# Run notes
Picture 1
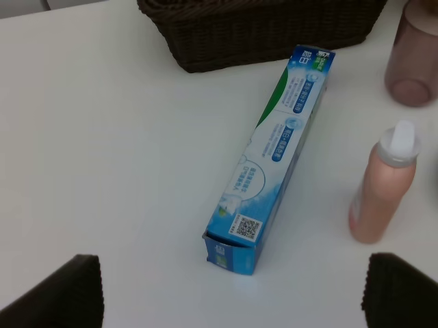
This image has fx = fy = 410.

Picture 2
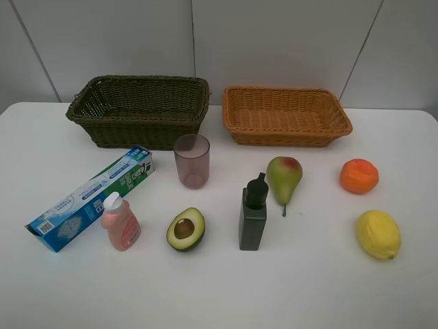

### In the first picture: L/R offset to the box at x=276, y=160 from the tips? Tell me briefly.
Best guess: 4.3 cm to the right.

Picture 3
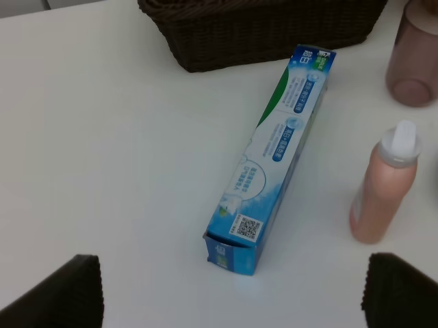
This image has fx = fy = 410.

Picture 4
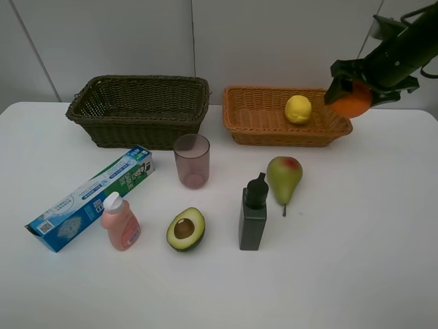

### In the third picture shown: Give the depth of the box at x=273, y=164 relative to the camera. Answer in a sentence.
It's 34.7 cm away.

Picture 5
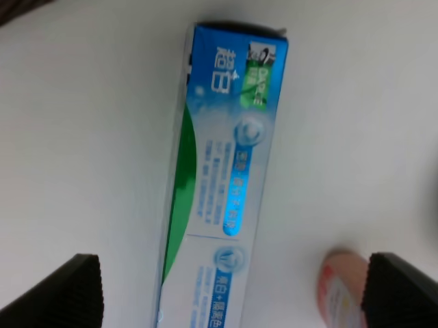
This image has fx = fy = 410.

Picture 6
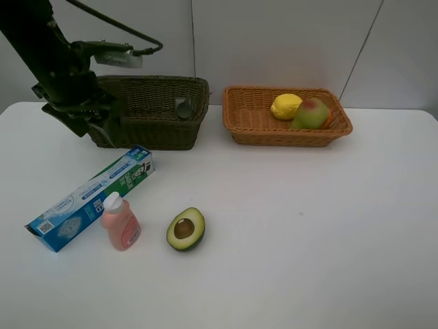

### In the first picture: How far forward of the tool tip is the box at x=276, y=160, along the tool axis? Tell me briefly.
22.2 cm forward.

